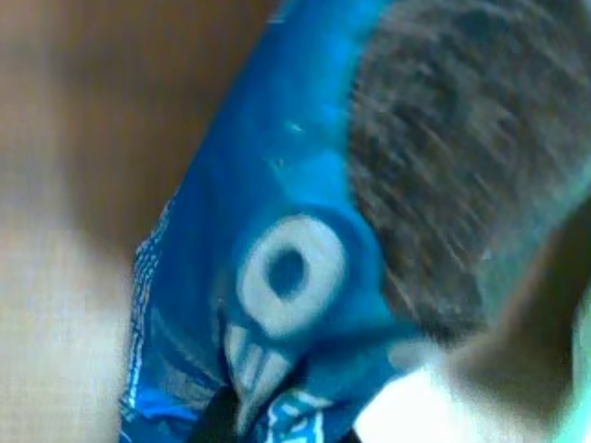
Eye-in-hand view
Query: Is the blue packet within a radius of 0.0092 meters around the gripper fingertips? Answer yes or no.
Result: No.
